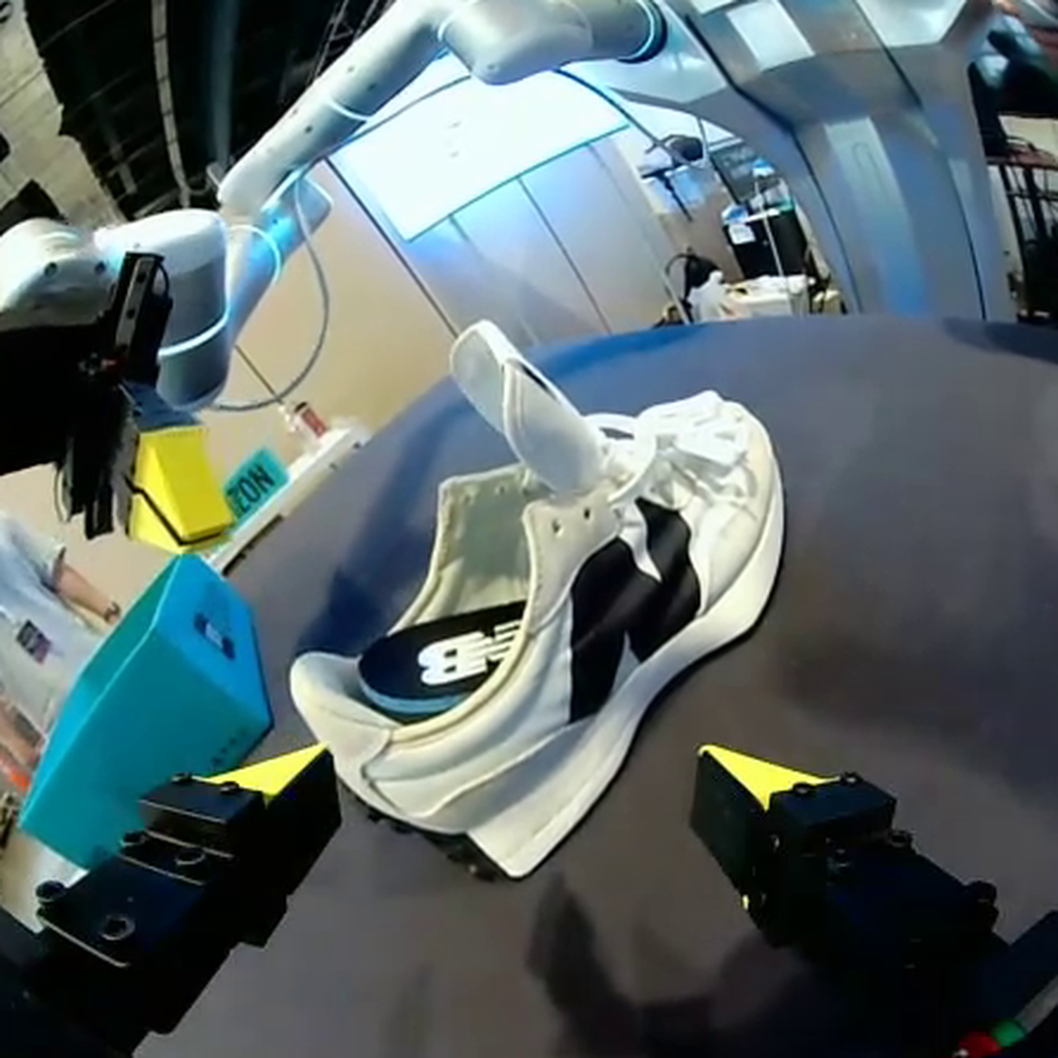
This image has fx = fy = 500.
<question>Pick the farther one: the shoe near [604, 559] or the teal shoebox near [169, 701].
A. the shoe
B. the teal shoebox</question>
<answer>B</answer>
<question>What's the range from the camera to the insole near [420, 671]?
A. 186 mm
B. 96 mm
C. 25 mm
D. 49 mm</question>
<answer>A</answer>
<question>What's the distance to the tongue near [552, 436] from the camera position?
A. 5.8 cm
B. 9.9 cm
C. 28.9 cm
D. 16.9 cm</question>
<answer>D</answer>
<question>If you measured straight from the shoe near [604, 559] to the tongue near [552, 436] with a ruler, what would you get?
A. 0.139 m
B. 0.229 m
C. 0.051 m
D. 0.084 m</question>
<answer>C</answer>
